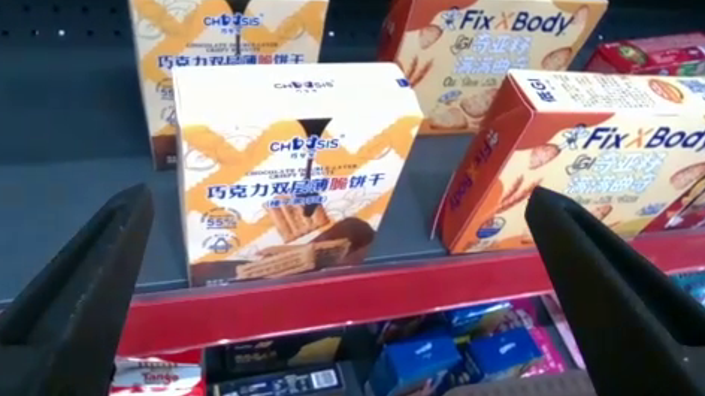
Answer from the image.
The width of the cream biscuit box seen at (x=289, y=168) is 11.8 cm.
The cream biscuit box seen at (x=289, y=168) appears at a camera distance of 24.4 cm.
